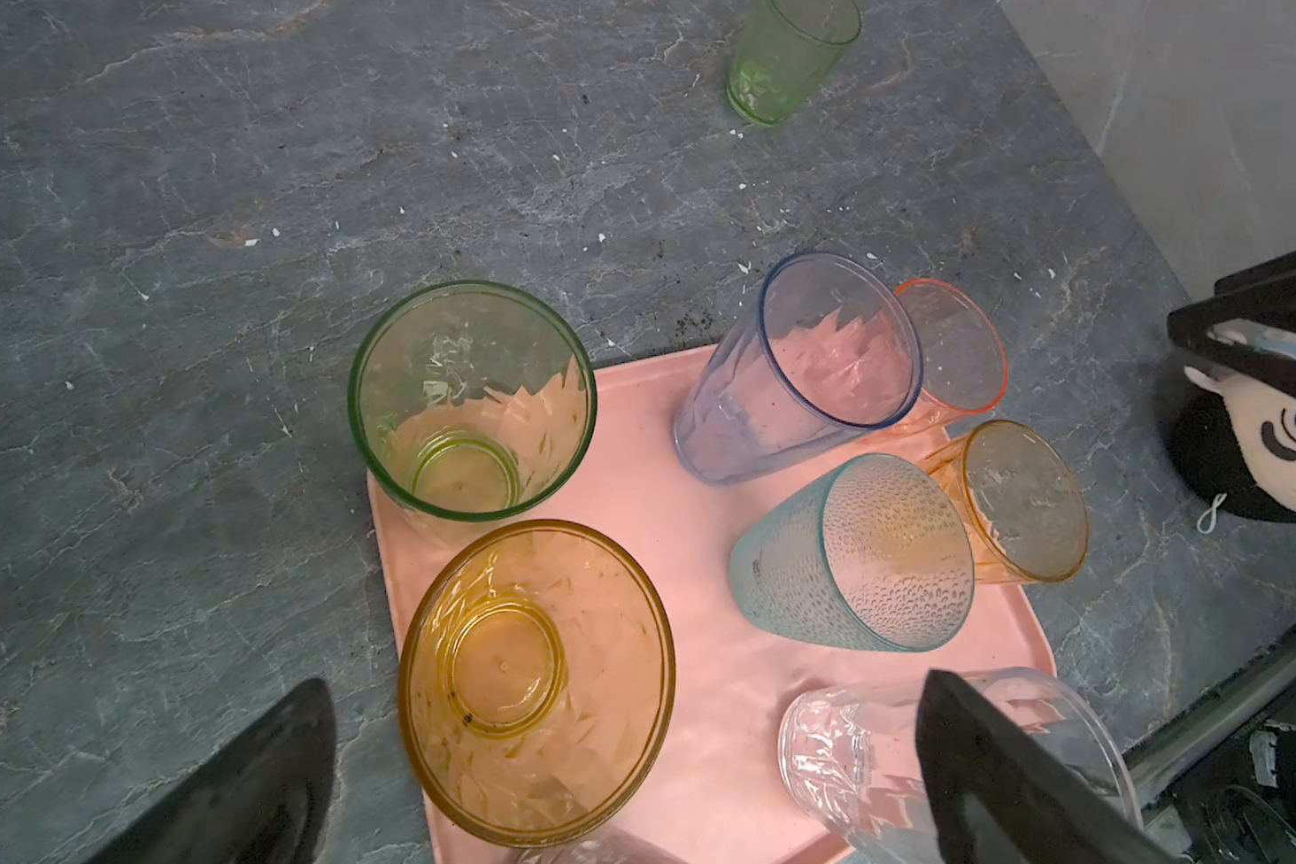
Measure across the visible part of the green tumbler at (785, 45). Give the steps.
Real size ≈ 7.5 cm
Edges: (744, 27), (833, 66)
Size in the image = √((833 − 744)² + (66 − 27)²) = 97 px
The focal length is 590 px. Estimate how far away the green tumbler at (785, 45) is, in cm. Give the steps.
Distance = focal length × real size / size in the image = 590 × 7.5 / 97 = 45.6 cm
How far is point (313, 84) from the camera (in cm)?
40.1
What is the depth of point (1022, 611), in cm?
39.7
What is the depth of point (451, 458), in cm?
32.7
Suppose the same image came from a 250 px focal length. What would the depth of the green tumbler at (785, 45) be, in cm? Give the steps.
Distance = focal length × real size / size in the image = 250 × 7.5 / 97 = 19.3 cm
